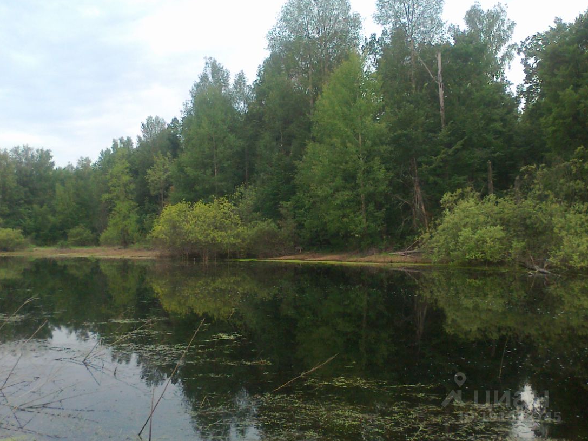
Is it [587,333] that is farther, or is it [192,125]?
[192,125]

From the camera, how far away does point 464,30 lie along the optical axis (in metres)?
35.3

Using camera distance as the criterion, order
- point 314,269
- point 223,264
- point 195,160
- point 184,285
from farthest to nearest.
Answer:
point 195,160 > point 223,264 > point 314,269 > point 184,285

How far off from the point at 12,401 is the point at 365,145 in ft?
90.6

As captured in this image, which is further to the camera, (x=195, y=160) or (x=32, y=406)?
(x=195, y=160)

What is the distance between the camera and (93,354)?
8.49m

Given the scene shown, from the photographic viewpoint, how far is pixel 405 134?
3143 centimetres

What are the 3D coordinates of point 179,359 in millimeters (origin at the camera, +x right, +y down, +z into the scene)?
(-1926, 2341, 7979)

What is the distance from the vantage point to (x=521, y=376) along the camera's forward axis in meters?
7.14

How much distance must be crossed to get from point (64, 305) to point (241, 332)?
6.76 meters

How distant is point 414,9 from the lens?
112ft

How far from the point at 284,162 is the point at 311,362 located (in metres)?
30.3

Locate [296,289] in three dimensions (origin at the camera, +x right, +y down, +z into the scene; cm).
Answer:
(7, 249, 1728)

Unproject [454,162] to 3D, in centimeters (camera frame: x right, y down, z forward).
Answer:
(1027, -372, 3076)

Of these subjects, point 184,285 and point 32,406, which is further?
point 184,285

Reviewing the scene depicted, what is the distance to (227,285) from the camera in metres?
18.7

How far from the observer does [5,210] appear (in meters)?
59.7

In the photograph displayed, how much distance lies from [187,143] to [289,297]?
109 ft

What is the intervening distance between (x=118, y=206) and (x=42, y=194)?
22160 millimetres

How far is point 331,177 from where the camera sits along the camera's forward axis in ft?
106

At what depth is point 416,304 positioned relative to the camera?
539 inches

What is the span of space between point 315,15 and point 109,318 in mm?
33722

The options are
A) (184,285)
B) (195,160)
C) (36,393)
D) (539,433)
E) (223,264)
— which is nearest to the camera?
(539,433)
